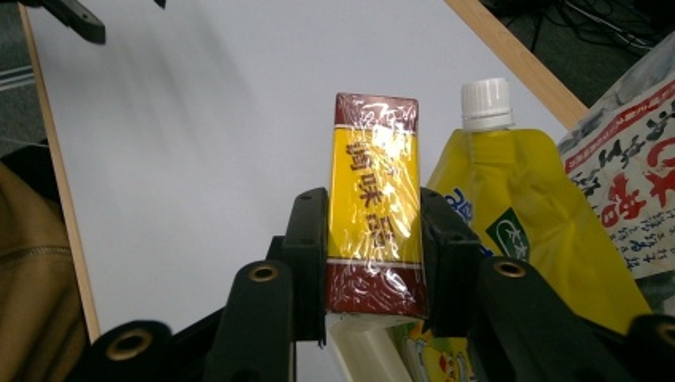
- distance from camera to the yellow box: 9.7 centimeters
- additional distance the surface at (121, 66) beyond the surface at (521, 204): 25.2 centimeters
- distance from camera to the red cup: No red cup visible
